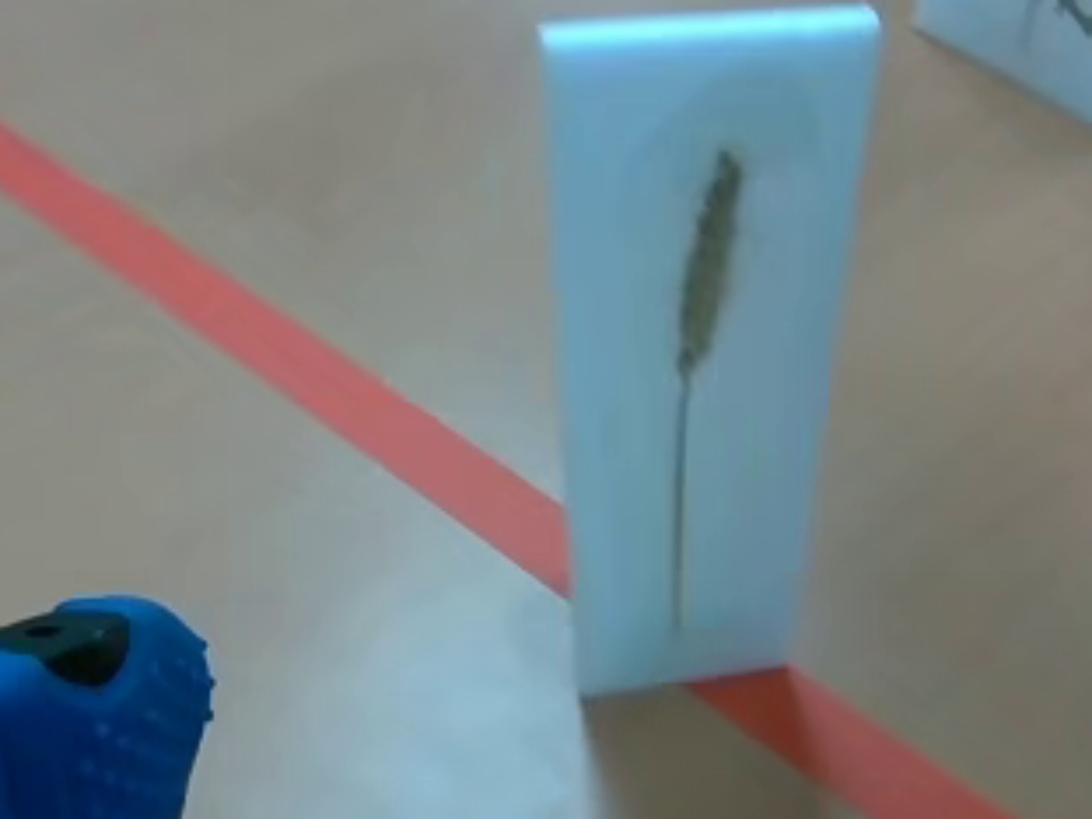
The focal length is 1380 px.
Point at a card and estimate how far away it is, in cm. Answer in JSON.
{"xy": [712, 134], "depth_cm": 20.4}
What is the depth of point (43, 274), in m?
0.38
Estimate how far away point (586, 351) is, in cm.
23.1
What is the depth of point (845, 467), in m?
0.34
